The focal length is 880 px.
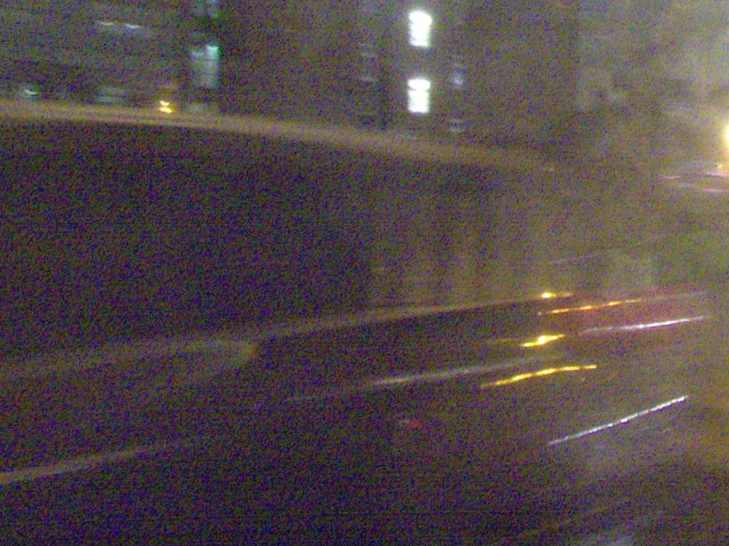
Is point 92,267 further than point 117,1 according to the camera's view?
No

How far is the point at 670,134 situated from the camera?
51.8 feet

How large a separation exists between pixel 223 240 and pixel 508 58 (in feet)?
178

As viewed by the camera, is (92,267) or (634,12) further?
(634,12)

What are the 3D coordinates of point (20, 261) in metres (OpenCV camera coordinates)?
(-0.62, -0.03, 1.78)

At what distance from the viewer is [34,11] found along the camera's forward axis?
42454mm

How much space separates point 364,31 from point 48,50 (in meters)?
16.0

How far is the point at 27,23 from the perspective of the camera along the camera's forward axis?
42361mm

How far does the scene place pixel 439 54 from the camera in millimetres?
51007

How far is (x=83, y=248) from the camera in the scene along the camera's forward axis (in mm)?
1771

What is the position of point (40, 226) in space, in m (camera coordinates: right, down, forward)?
(-0.57, -0.09, 1.72)

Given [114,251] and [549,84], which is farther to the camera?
[549,84]

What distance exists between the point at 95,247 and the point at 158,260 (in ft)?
0.42

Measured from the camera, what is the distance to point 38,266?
1730 millimetres

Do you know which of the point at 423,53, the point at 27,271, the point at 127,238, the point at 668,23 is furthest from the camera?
the point at 423,53

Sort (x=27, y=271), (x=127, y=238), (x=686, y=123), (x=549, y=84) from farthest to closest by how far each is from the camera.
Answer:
(x=549, y=84) → (x=686, y=123) → (x=127, y=238) → (x=27, y=271)

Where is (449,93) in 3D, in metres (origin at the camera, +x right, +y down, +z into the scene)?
(5.08, -10.24, 51.54)

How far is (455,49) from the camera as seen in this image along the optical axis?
171 ft

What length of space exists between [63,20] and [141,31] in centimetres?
339

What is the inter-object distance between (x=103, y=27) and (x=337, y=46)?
39.0 ft

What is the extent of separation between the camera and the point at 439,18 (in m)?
50.8

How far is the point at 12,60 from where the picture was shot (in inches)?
1663

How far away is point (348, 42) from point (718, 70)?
3690cm
